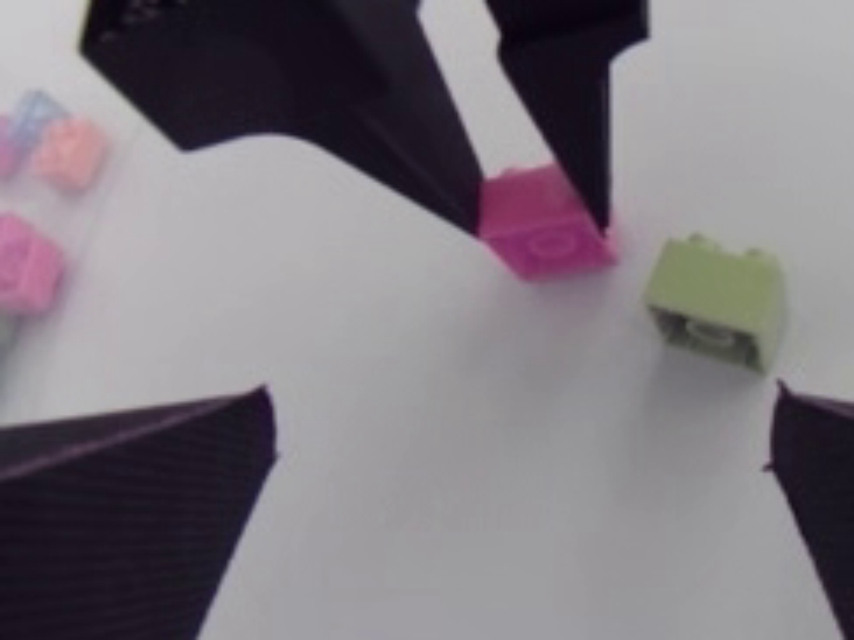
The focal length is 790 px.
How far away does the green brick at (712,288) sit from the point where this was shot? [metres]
0.189 metres
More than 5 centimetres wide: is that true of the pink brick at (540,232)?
No
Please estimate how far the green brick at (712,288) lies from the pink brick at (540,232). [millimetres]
53 millimetres
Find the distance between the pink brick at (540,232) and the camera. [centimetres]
22.1 centimetres
